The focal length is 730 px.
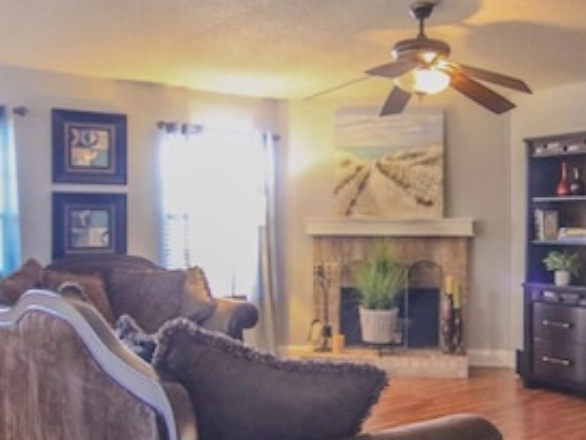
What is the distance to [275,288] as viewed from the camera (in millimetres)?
6798

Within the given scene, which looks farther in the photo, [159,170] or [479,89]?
[159,170]

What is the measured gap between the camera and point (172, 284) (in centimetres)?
559

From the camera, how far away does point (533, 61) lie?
506 cm

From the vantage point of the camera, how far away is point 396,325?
6.40 meters

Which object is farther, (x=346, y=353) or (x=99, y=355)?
(x=346, y=353)

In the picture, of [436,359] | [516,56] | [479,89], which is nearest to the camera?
[479,89]

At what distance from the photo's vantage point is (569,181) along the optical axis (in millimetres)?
5517

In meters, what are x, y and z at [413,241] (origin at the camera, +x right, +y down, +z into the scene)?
(1.11, 0.20, 6.53)

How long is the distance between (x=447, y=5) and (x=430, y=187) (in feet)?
8.95

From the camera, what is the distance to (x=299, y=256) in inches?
271

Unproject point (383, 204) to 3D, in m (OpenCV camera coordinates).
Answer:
(0.84, -0.13, 6.58)

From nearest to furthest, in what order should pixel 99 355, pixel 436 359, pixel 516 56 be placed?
pixel 99 355, pixel 516 56, pixel 436 359

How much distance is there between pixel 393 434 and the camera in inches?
78.1

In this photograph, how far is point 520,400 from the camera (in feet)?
16.5

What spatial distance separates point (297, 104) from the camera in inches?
273

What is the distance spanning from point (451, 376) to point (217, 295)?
2.17 m

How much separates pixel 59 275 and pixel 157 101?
1.87 meters

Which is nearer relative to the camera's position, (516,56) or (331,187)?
(516,56)

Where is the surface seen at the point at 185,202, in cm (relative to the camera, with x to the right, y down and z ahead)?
(-90, -14, 654)

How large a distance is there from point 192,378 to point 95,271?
3.91m

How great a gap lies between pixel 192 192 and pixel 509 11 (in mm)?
3444

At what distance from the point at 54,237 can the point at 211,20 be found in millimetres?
2465
